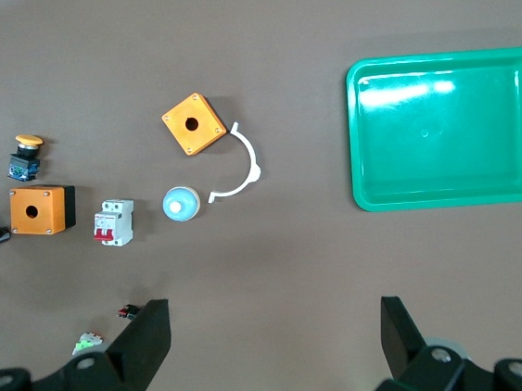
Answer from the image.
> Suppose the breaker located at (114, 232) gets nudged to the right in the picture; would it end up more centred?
Yes.
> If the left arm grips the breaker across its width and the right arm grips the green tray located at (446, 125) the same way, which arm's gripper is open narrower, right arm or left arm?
Left arm.
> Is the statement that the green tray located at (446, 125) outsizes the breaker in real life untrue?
No.
